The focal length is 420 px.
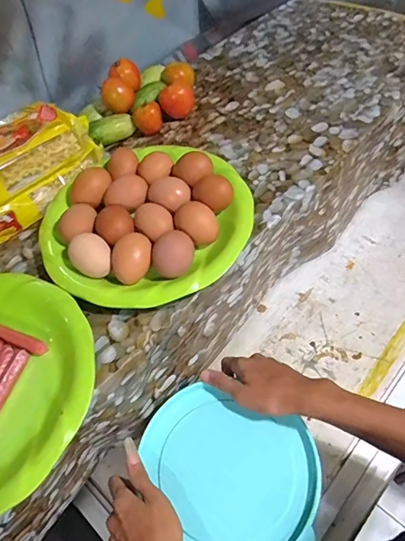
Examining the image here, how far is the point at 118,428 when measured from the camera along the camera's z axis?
0.474 metres

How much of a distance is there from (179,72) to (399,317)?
49.8 cm

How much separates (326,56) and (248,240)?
1.348 ft

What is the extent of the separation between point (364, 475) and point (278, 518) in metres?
0.164

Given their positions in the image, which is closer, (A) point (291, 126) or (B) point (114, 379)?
(B) point (114, 379)

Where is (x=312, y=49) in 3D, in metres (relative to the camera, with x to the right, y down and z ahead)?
(0.185, -0.372, 0.716)

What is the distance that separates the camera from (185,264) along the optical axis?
1.440 ft

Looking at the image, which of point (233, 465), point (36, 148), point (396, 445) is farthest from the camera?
point (36, 148)

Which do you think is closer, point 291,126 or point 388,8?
point 291,126

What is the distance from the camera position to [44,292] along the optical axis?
0.437 metres

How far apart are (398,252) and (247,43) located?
0.448 metres

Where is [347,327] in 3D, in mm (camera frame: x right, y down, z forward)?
(219, 86, 642)

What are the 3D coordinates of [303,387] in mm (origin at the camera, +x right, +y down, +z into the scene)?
(106, 123, 448)

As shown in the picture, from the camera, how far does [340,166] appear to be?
547 millimetres

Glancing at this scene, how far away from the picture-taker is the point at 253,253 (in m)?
0.498

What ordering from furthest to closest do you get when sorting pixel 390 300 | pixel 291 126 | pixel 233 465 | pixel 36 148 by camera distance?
pixel 390 300 > pixel 291 126 > pixel 36 148 > pixel 233 465

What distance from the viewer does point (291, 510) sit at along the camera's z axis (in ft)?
1.388

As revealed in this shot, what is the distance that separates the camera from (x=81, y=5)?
0.776 metres

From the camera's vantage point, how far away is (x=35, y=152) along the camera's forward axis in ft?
1.660

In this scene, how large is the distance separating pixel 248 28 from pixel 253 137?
0.323 metres

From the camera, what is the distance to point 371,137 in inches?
22.99

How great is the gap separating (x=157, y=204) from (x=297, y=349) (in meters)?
0.309

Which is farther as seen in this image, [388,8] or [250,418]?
[388,8]
